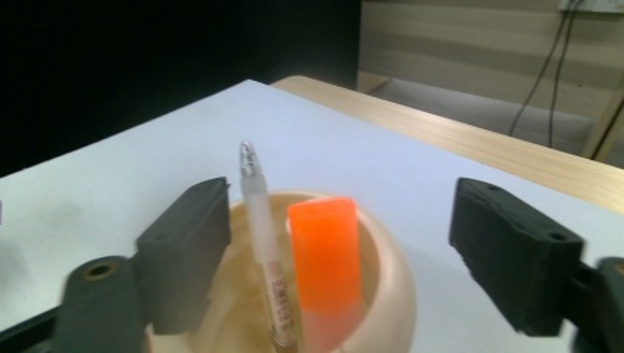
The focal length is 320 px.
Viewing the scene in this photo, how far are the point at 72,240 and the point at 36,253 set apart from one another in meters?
0.028

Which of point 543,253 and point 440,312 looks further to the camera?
point 440,312

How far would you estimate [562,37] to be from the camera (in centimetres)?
105.0

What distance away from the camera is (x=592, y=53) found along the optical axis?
1034mm

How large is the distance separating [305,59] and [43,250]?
965 mm

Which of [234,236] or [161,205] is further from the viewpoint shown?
[161,205]

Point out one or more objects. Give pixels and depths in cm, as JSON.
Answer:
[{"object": "cup", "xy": [390, 280], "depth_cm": 10.9}, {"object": "orange marker", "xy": [325, 258], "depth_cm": 10.9}]

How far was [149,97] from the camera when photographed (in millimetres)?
774

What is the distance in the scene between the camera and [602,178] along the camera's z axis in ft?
1.009

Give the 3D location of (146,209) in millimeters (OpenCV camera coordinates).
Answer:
(-156, 32, 301)

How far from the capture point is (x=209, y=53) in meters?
0.840

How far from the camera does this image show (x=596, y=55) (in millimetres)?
1029

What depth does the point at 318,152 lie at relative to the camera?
351 millimetres

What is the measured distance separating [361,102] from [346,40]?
2.733 ft

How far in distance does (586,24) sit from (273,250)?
4.398ft

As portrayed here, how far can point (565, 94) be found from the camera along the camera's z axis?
1.132 m

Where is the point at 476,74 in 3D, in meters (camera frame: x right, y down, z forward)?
(0.667, -0.411, 1.287)
